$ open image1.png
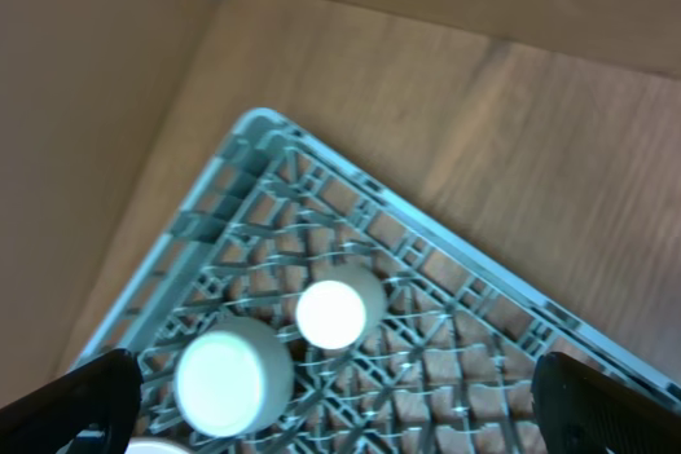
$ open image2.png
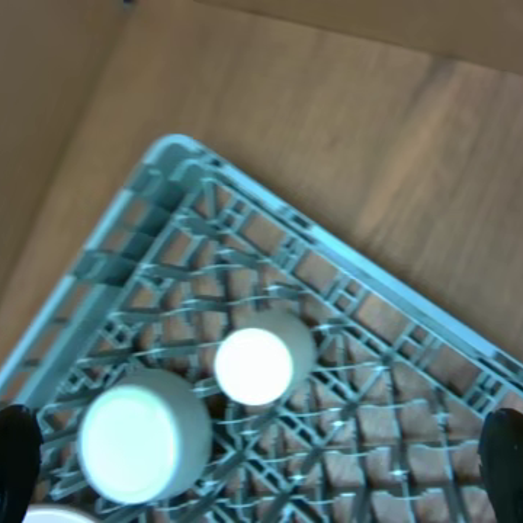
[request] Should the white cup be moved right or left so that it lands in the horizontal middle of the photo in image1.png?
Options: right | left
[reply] right
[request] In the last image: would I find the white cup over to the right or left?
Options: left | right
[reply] left
